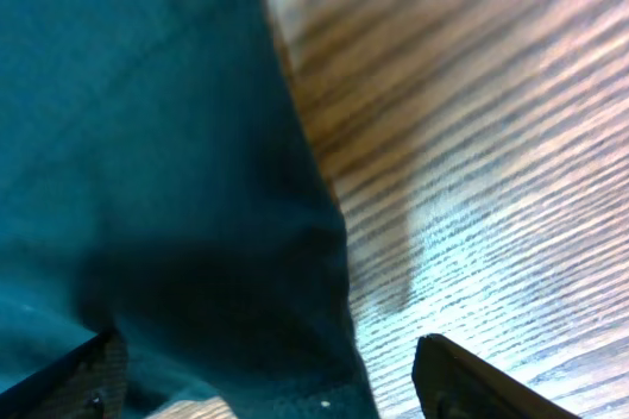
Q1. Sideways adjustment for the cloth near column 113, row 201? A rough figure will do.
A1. It comes to 4 centimeters left.

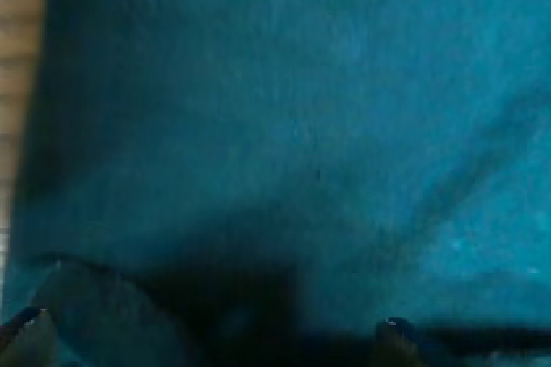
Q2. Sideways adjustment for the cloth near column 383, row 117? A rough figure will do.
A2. It comes to 4 centimeters right.

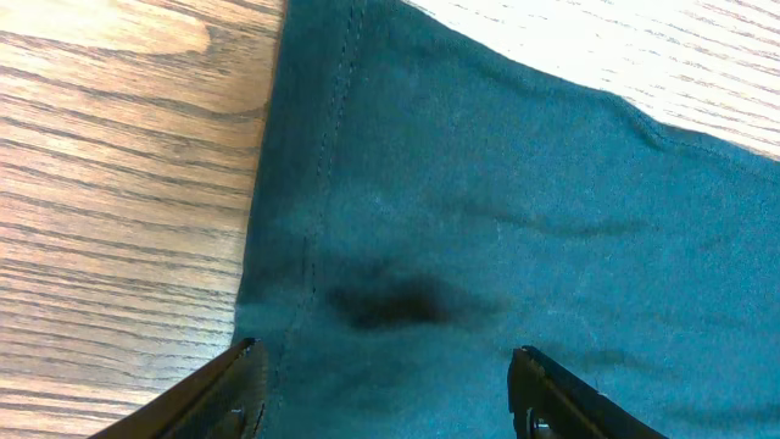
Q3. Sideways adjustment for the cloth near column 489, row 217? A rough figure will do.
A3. It comes to 4 centimeters right.

